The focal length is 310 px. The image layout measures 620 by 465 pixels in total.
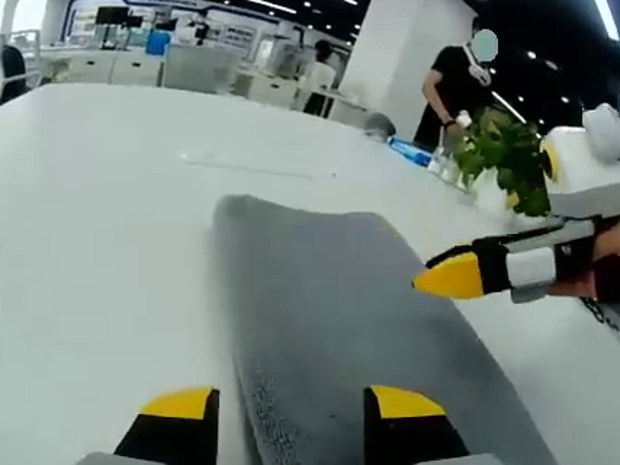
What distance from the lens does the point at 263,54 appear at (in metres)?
3.28

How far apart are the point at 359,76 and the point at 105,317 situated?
12.795ft

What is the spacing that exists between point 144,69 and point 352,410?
262.3cm

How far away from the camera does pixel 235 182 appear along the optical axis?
0.35m

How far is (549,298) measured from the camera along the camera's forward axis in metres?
0.40

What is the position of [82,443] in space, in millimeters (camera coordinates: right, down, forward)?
(-99, 89, 81)

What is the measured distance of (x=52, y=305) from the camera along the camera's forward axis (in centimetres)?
13.1

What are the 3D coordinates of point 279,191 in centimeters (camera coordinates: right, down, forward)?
(-3.7, -5.0, 37.0)

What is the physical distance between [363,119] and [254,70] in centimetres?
125.7

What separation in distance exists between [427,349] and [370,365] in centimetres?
5.2

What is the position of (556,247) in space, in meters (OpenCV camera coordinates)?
(0.150, 0.006, 0.142)

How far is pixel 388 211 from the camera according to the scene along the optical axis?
0.44 m

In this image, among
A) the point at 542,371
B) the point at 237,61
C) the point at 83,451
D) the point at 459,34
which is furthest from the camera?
the point at 459,34

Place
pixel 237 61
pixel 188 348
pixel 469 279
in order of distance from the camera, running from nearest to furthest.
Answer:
1. pixel 188 348
2. pixel 469 279
3. pixel 237 61

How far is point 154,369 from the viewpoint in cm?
13.1

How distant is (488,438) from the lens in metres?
0.13

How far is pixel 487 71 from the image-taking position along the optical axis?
136.0 cm

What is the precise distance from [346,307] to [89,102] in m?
0.68

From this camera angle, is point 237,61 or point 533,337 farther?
point 237,61

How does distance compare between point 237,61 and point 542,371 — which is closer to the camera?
point 542,371

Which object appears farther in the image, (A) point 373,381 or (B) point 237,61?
(B) point 237,61

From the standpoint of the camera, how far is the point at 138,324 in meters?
0.15

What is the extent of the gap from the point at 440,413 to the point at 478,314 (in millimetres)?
241
